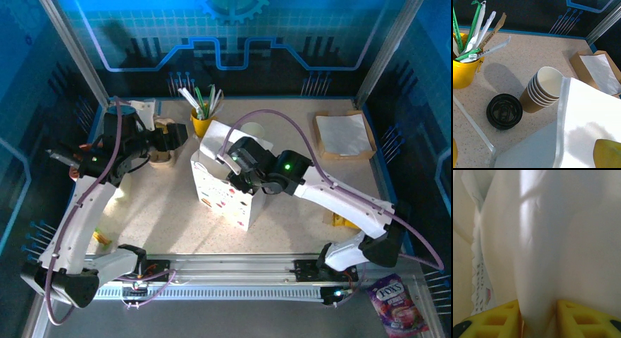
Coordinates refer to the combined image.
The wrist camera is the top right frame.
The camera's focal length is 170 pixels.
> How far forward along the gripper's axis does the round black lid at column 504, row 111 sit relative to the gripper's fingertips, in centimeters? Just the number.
29.8
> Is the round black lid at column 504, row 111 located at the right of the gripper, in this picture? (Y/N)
N
